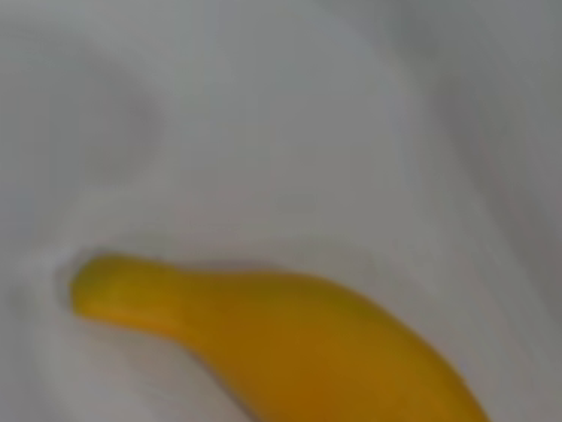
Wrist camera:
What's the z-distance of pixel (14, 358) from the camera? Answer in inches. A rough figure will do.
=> Its depth is about 8 inches.
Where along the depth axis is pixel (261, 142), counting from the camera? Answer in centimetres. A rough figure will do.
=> Pixel (261, 142) sits about 23 centimetres away.
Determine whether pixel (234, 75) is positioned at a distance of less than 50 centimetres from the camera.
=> Yep.
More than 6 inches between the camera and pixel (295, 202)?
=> Yep.
